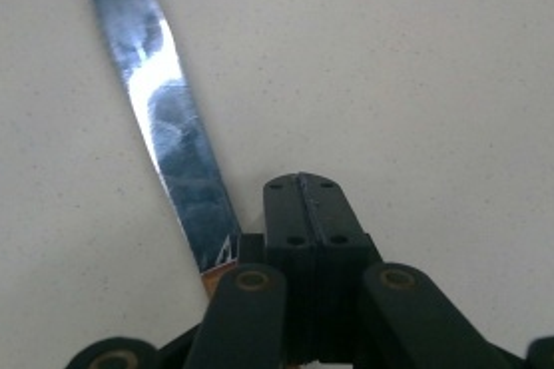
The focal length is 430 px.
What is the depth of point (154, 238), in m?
0.112
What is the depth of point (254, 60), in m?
0.121
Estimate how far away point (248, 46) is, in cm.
12.1
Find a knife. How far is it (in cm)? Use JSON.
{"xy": [166, 120], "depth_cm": 11.5}
